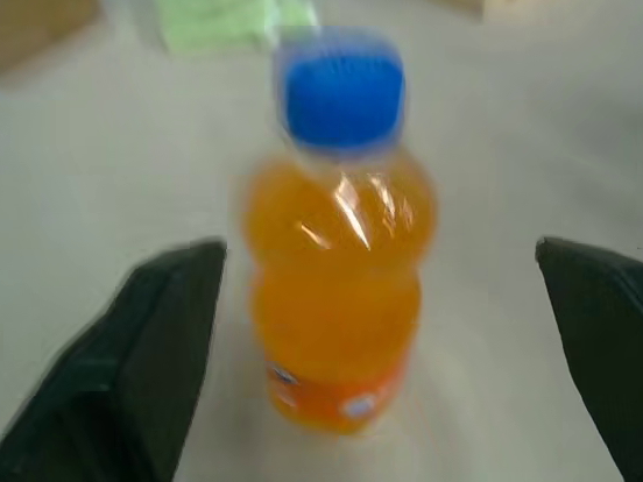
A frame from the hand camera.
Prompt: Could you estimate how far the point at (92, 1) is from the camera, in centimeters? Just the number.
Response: 41.8

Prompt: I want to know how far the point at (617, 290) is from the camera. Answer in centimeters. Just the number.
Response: 7.0

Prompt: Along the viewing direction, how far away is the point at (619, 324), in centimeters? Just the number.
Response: 7.0

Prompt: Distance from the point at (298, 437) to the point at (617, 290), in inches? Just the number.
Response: 5.5

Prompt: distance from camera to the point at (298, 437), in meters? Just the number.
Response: 0.179

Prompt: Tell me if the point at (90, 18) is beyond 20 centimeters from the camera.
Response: Yes

